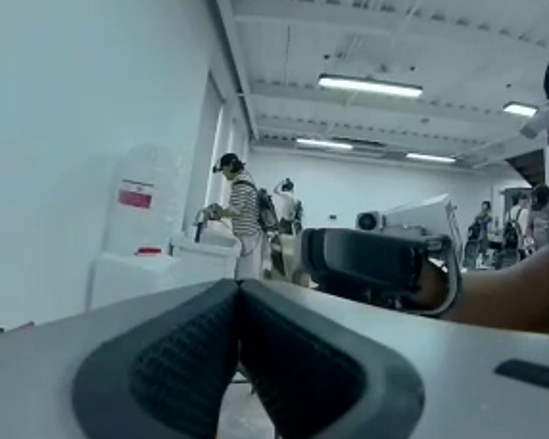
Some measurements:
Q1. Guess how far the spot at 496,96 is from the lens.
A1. 3.27 metres

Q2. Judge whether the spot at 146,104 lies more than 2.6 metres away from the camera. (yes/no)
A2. No

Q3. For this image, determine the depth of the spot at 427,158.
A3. 4.64 metres

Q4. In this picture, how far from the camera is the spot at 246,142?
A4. 4.77 metres

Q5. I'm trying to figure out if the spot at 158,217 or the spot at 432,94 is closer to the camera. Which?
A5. The spot at 158,217

